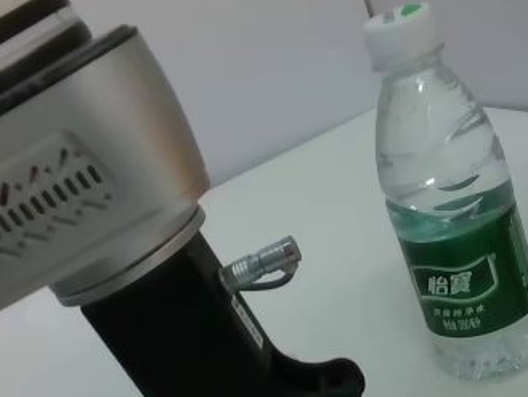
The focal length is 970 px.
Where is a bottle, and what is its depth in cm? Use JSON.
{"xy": [459, 221], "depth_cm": 43.8}
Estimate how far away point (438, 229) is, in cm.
44.1
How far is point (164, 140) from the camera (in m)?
0.27
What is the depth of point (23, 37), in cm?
25.9
